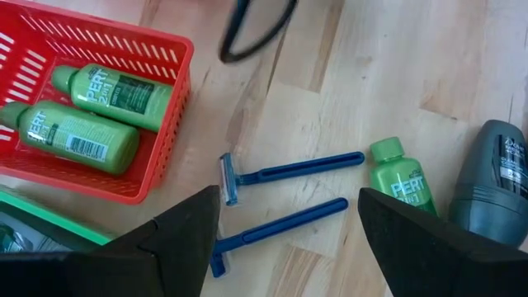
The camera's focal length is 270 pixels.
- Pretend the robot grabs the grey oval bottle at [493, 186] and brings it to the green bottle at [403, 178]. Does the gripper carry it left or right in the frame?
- Left.
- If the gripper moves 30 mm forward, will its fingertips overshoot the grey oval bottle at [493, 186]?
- No.
